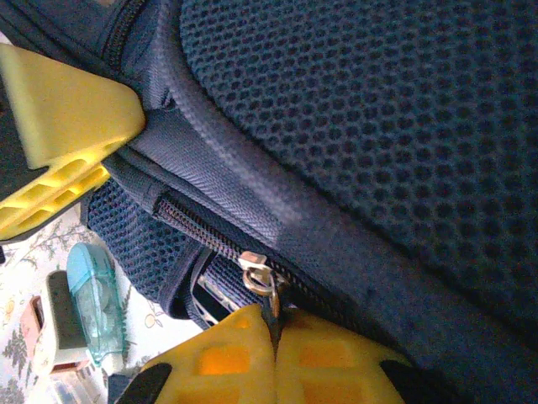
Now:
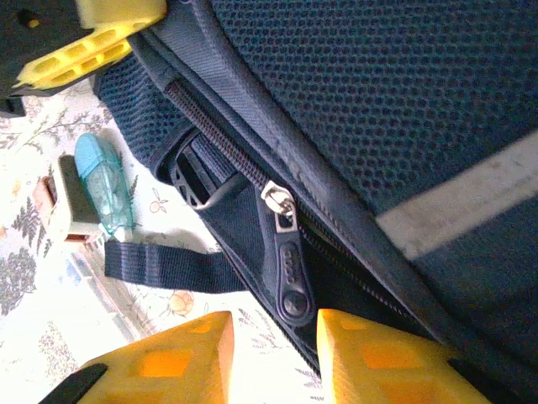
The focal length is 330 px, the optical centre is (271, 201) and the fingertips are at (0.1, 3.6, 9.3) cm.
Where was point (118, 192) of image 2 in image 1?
[109, 307]
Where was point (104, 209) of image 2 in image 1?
[93, 331]
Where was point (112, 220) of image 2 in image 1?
[99, 346]
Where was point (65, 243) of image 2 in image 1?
[52, 376]
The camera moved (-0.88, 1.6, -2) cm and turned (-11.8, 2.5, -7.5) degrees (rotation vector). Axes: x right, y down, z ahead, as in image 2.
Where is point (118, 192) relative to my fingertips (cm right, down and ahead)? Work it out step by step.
Match in image 1: (109, 307)
Lens distortion: small
Corrected for the turn = (109, 307) rotated by (11.8, -2.5, 7.5) degrees = (89, 215)
Shift in x = 89 - 118 = -29 px
Pixels from centre = 89 - 271 = -182 px
Depth = (focal length · move right - pixels from centre · move ahead) / shift = (330 · (-0.88) - (-182) · (-2)) / (-29) = (-290.4 - 364) / (-29) = -654.4 / (-29) = 22.6 cm
Right of the camera = (x - centre x) · depth / focal length = (118 - 271) · 22.6 / 330 = -10.5 cm
Down from the camera = (y - centre y) · depth / focal length = (192 - 201) · 22.6 / 330 = -0.6 cm
From the fingertips = (right, down, depth) - fingertips = (-10.5, -0.6, 22.6) - (0.1, 3.6, 9.3) = (-10.6, -4.2, 13.3) cm
Would the fingertips close on that exact spot? no
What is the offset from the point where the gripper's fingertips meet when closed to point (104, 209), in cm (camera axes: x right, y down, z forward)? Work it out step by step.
Match in image 1: (93, 331)
Lens distortion: small
Corrected for the turn = (93, 331) rotated by (11.8, -2.5, 7.5) degrees = (73, 236)
Shift in x = 73 - 104 = -31 px
Pixels from centre = 73 - 271 = -198 px
Depth = (focal length · move right - pixels from centre · move ahead) / shift = (330 · (-0.88) - (-198) · (-2)) / (-31) = (-290.4 - 396) / (-31) = -686.4 / (-31) = 22.1 cm
Right of the camera = (x - centre x) · depth / focal length = (104 - 271) · 22.1 / 330 = -11.2 cm
Down from the camera = (y - centre y) · depth / focal length = (209 - 201) · 22.1 / 330 = 0.5 cm
From the fingertips = (right, down, depth) - fingertips = (-11.2, 0.5, 22.1) - (0.1, 3.6, 9.3) = (-11.3, -3.1, 12.8) cm
Would the fingertips close on that exact spot? no
